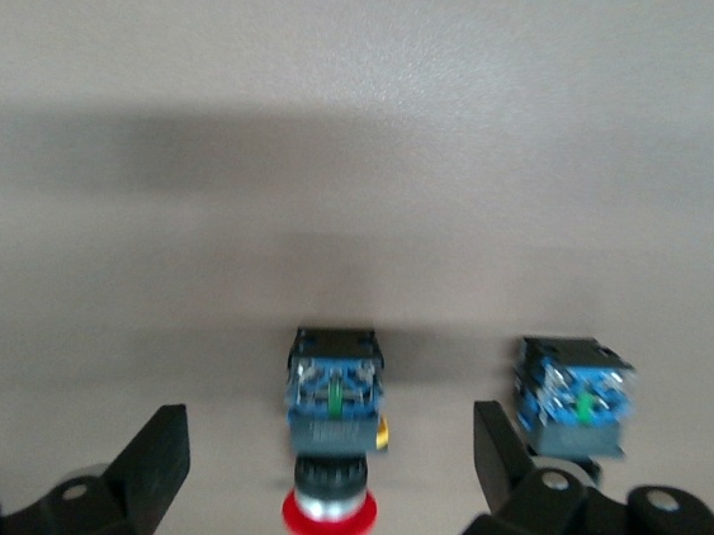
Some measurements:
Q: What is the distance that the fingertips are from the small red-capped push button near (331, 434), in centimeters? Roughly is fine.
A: approximately 2cm
